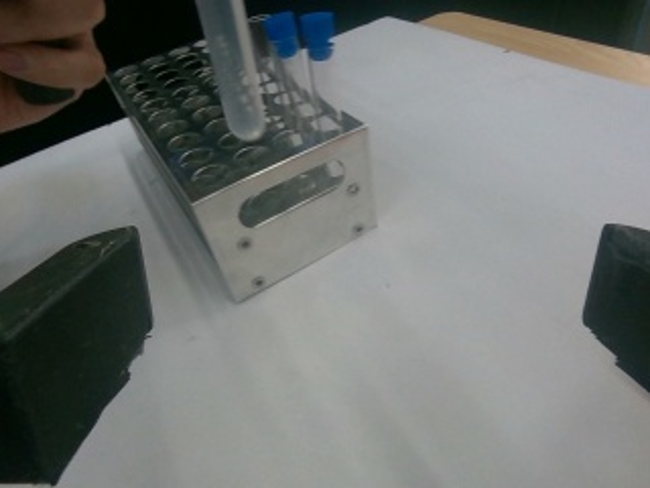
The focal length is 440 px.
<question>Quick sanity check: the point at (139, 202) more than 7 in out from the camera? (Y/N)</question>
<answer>Y</answer>
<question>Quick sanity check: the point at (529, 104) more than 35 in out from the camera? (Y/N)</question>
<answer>N</answer>
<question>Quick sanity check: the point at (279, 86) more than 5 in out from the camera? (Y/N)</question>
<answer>Y</answer>
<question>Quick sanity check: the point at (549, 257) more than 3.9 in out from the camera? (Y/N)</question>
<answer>Y</answer>
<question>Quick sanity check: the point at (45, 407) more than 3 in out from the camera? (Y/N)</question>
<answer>N</answer>
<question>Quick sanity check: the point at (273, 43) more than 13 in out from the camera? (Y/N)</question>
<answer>N</answer>
